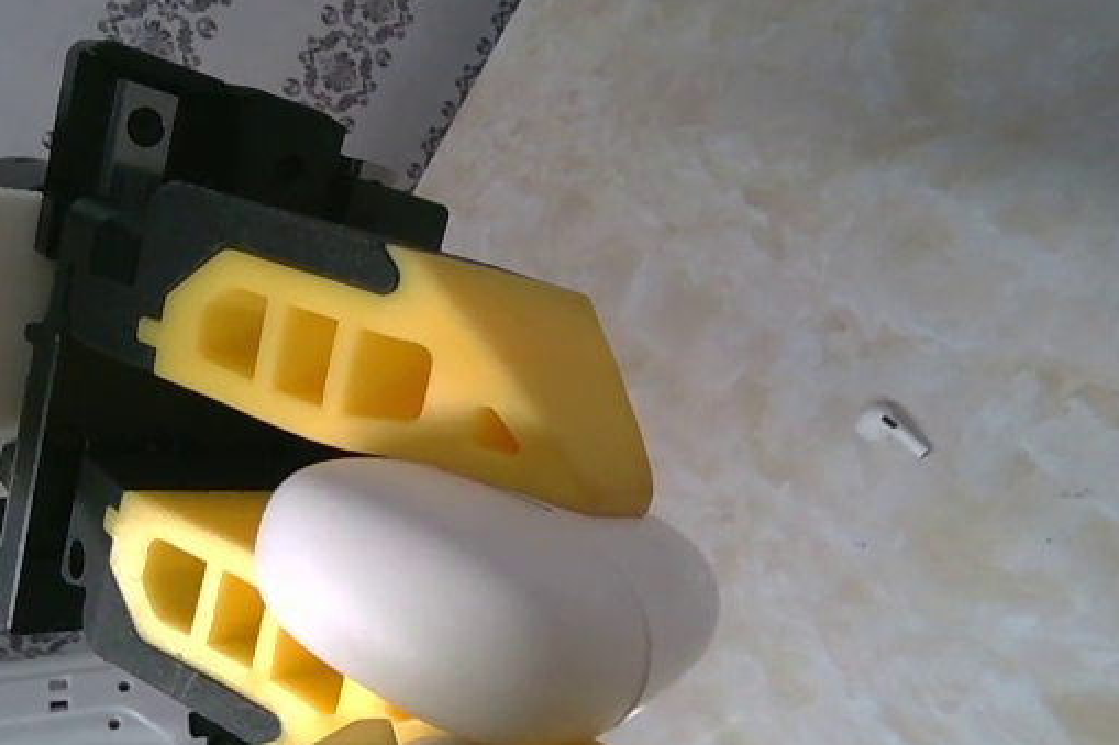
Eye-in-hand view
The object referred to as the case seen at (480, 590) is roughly 1.8 inches long.
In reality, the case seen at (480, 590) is 0.9 inches wide.
